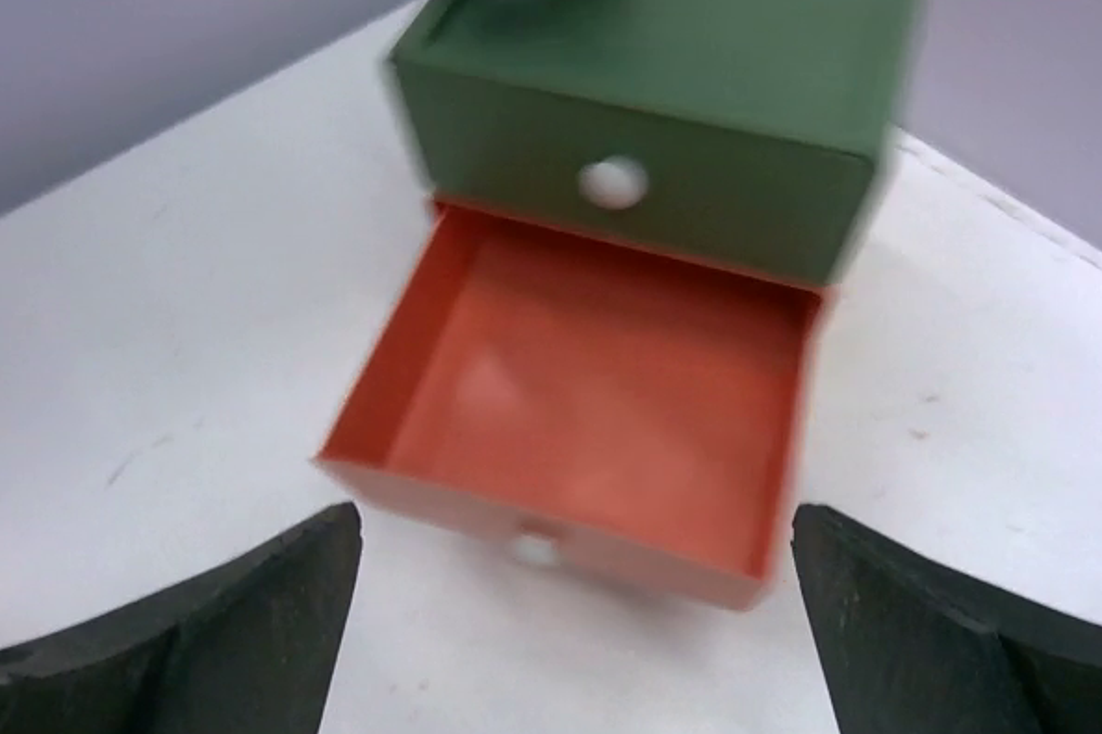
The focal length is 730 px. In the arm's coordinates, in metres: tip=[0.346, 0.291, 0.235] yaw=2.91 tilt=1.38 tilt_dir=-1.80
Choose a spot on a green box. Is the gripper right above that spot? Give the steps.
Green box: at (743, 78)
Where the gripper would land: (596, 708)
Error right in the image ~ 0.059 m
Error up in the image ~ 0.175 m
Image right, in the arm's axes = (cos(yaw), sin(yaw)) = (cos(2.91), sin(2.91)) = (-0.973, 0.230)
Image up, in the arm's axes = (-sin(yaw), cos(yaw)) = (-0.230, -0.973)
Move = error right * image right + error up * image up = 0.059 * (-0.973, 0.230) + 0.175 * (-0.230, -0.973) = (-0.098, -0.157) m
Goal = tip + move = (0.346, 0.291) + (-0.098, -0.157) = (0.248, 0.134) m
Distance to move = sqrt((-0.098)**2 + (-0.157)**2) = 0.185 m
Lined up (within 0.02 m)? 0.185 >= 0.02, so no
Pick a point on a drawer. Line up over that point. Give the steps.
Drawer: at (572, 401)
Where the gripper would land: (596, 708)
Error right in the image ~ -0.008 m
Error up in the image ~ 0.130 m
Image right, in the arm's axes = (cos(yaw), sin(yaw)) = (cos(2.91), sin(2.91)) = (-0.973, 0.230)
Image up, in the arm's axes = (-sin(yaw), cos(yaw)) = (-0.230, -0.973)
Move = error right * image right + error up * image up = -0.008 * (-0.973, 0.230) + 0.130 * (-0.230, -0.973) = (-0.022, -0.128) m
Goal = tip + move = (0.346, 0.291) + (-0.022, -0.128) = (0.324, 0.163) m
Distance to move = sqrt((-0.022)**2 + (-0.128)**2) = 0.130 m
Lined up before moving (within 0.02 m)? 0.130 >= 0.02, so no
